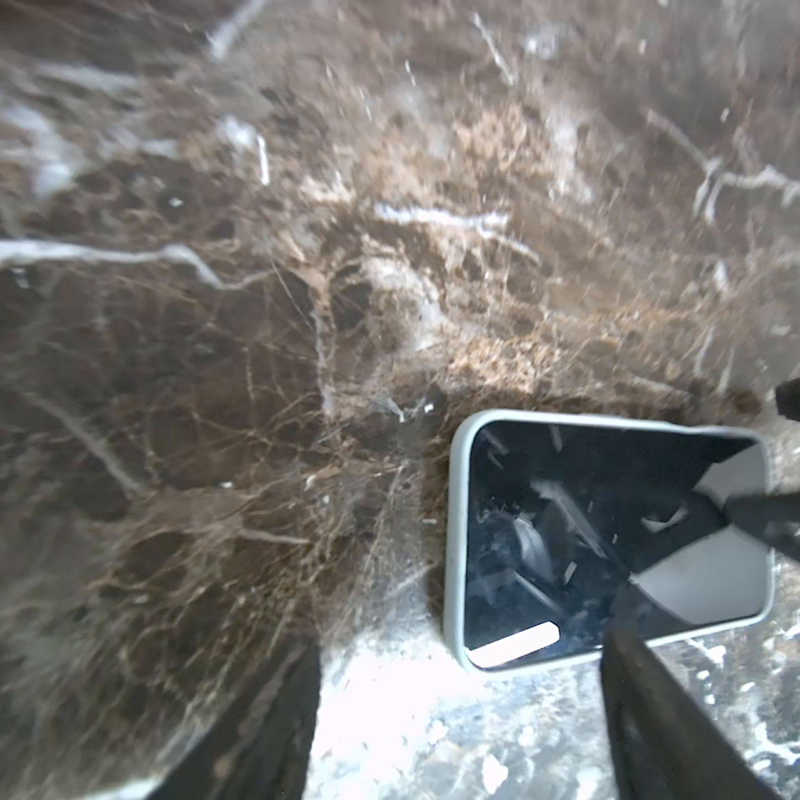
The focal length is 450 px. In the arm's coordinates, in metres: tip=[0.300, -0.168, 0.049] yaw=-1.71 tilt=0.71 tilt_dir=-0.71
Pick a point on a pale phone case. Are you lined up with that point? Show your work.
Pale phone case: pixel (454, 525)
Spot straight below the gripper: (396, 602)
Gap right in the image ≈ 0.014 m
Gap up in the image ≈ 0.020 m
Image right, in the arm's axes = (cos(yaw), sin(yaw)) = (cos(-1.71), sin(-1.71)) = (-0.139, -0.990)
Image up, in the arm's axes = (-sin(yaw), cos(yaw)) = (0.990, -0.139)
Move = gap right · image right + gap up · image up = 0.014 · (-0.139, -0.990) + 0.020 · (0.990, -0.139) = (0.018, -0.017) m
Target = tip + move = (0.300, -0.168) + (0.018, -0.017) = (0.318, -0.185) m
Distance to move = √(0.018² + (-0.017)²) = 0.025 m
Lined up (within 0.02 m)? 0.025 ≥ 0.02, so no
